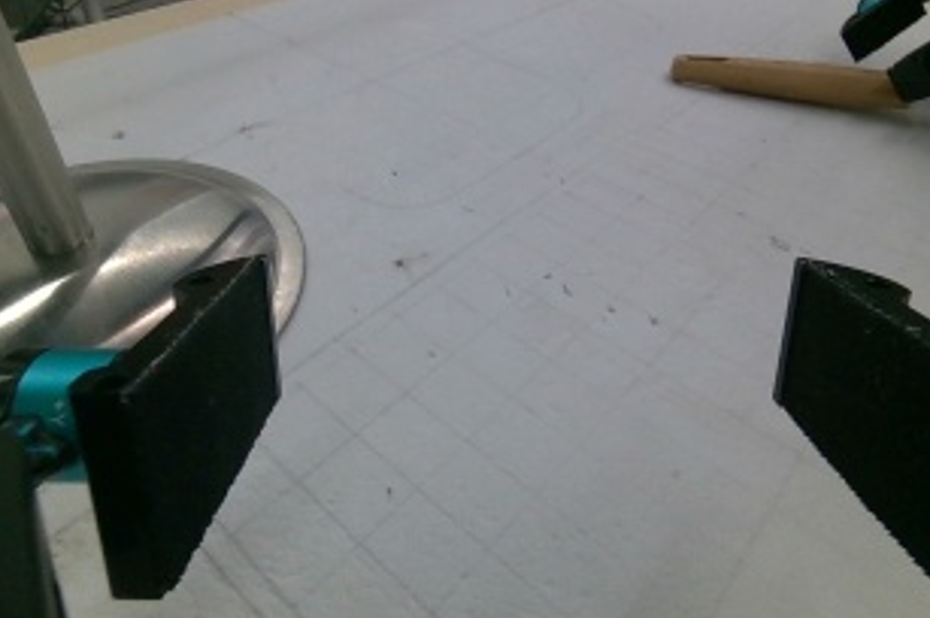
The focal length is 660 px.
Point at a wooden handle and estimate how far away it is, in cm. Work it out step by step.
Position in the image: (849, 86)
Edge pixels: (673, 69), (896, 92)
Size in pixels = sqrt((896 - 673)^2 + (92 - 69)^2) = 224 px
True size: about 11.4 cm
Depth = focal length * true size / size in pixels = 660 * 11.4 / 224 = 33.6 cm
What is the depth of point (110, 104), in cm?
32.0
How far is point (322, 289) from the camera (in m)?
0.226
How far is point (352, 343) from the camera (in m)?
0.207
